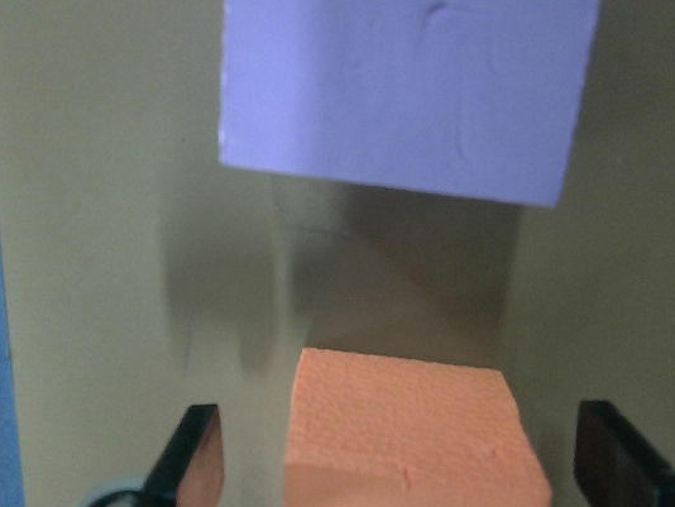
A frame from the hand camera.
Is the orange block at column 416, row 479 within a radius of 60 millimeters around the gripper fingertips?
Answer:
Yep
